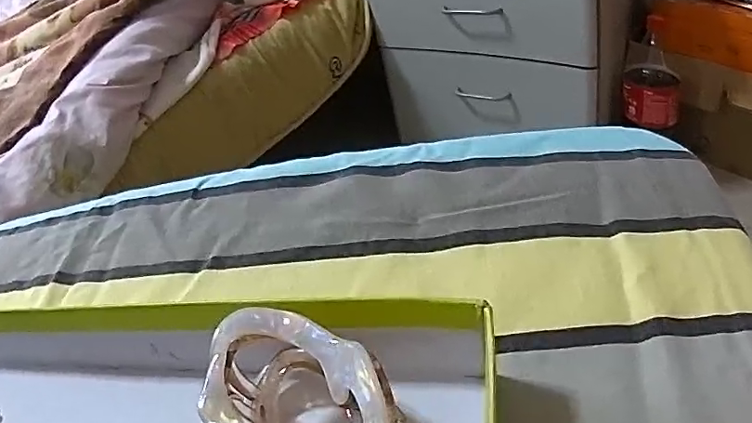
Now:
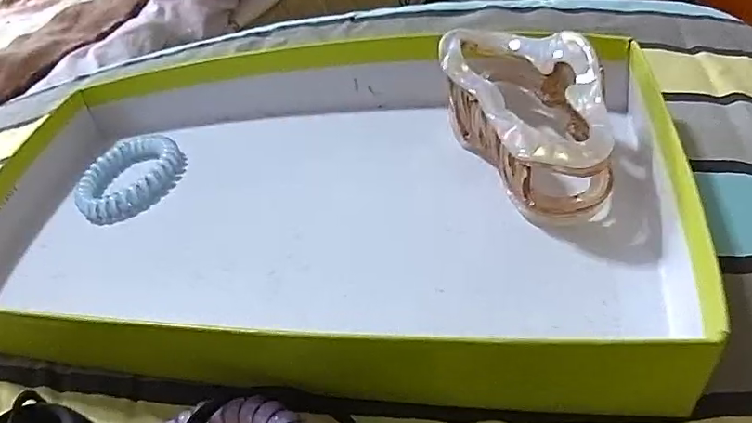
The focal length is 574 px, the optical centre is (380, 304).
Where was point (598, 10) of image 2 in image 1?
[492, 162]
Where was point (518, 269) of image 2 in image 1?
out of view
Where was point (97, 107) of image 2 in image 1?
out of view
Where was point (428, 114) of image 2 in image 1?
hidden
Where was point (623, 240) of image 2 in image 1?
out of view
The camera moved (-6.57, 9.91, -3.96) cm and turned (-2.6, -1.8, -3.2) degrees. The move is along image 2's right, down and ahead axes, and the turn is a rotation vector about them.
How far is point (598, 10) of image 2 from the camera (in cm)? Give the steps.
In image 1: (492, 162)
Lens distortion: too large to triangulate
Depth by eye ≈ 28.8 cm
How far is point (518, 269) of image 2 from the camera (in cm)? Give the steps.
In image 1: out of view, so can't triangulate
Depth by eye ≈ 17.0 cm
